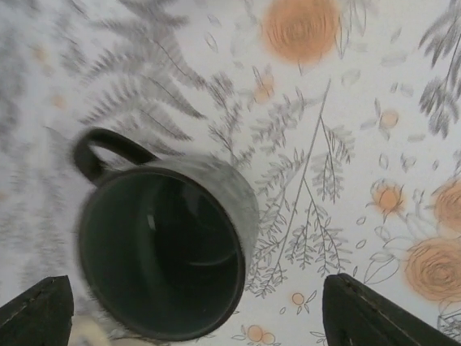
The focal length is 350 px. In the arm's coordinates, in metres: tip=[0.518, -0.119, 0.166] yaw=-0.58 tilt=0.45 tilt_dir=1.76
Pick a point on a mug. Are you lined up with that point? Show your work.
Mug: at (169, 222)
Where the gripper would land: (267, 191)
Gap right in the picture ≈ -0.065 m
Gap up in the picture ≈ -0.022 m
Picture right, in the arm's axes = (cos(yaw), sin(yaw)) = (cos(-0.58), sin(-0.58)) = (0.836, -0.548)
Picture up, in the arm's axes = (-sin(yaw), cos(yaw)) = (0.548, 0.836)
Move = gap right * picture right + gap up * picture up = -0.065 * (0.836, -0.548) + (-0.022) * (0.548, 0.836) = (-0.066, 0.017) m
New position = tip + move = (0.518, -0.119) + (-0.066, 0.017) = (0.452, -0.102) m
Length of the move = sqrt((-0.066)^2 + 0.017^2) = 0.068 m
Lined up (within 0.02 m)? 0.068 >= 0.02, so no
